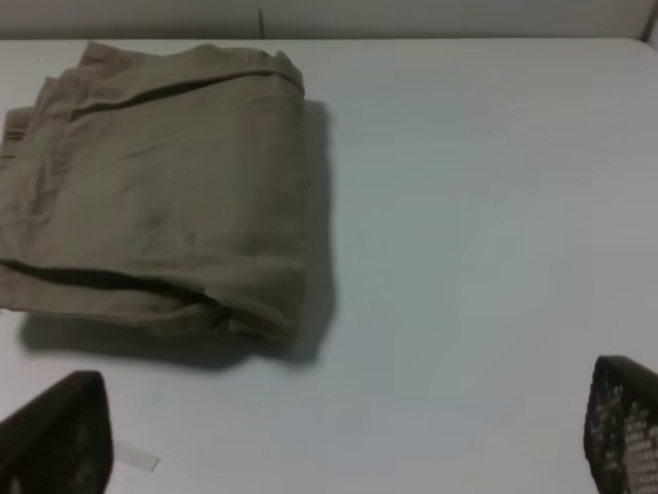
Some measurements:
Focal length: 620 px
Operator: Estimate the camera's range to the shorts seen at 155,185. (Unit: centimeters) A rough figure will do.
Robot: 47
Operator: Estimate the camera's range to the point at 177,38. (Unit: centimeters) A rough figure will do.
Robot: 69
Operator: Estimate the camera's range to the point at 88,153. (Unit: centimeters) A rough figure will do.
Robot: 50
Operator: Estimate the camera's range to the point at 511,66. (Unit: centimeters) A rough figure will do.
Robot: 63
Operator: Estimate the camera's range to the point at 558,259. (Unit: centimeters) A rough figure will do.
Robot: 48
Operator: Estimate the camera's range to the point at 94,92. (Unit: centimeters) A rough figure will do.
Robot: 54
